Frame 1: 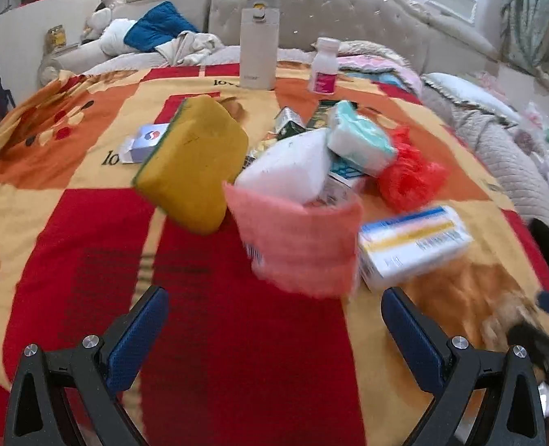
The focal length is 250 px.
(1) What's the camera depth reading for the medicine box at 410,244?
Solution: The depth is 16.3 cm.
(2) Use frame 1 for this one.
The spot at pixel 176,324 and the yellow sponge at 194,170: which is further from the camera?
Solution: I'd go with the yellow sponge at 194,170.
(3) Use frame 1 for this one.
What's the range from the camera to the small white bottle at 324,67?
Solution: 37.0 cm or so.
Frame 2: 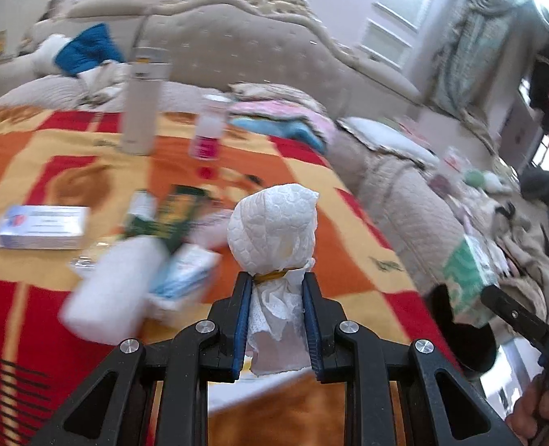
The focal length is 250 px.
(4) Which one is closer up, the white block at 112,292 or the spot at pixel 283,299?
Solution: The spot at pixel 283,299, by the look of it.
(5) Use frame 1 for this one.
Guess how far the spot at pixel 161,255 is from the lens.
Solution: 16.2 cm.
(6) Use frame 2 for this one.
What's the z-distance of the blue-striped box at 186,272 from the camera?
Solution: Looks like 19.4 cm.
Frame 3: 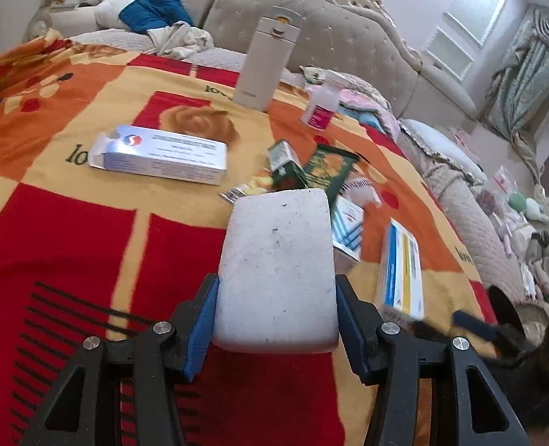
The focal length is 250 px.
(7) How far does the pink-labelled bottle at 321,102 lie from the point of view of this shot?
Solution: Estimated at 37.9 cm.
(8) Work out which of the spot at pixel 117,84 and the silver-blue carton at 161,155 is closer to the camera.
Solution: The silver-blue carton at 161,155, by the look of it.
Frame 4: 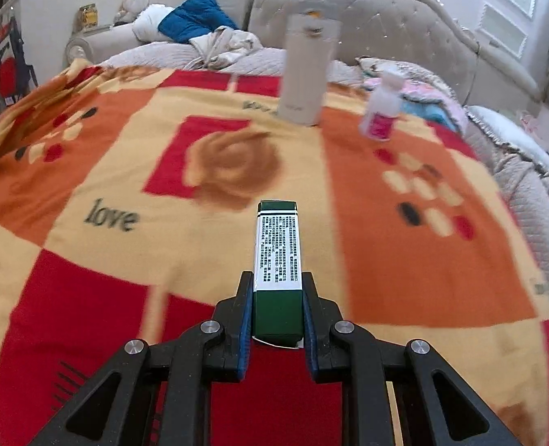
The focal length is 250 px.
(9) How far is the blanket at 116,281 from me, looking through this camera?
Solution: Roughly 14.9 cm from the viewpoint.
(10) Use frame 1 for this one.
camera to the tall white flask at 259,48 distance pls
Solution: It's about 33.6 cm away.
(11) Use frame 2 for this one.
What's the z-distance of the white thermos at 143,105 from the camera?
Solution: 30.8 cm from the camera.
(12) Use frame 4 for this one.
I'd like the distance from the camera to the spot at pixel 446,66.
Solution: About 104.1 cm.
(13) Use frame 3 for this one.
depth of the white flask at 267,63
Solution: Roughly 31.9 cm.
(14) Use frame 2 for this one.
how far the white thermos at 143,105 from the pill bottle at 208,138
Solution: Looks like 12.2 cm.
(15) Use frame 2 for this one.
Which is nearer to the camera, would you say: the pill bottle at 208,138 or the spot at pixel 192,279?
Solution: The spot at pixel 192,279, I think.
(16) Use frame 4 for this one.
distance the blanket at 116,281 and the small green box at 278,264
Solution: They're about 12.1 cm apart.
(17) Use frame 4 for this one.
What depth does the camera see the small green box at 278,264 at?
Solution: Somewhere near 11.2 cm.
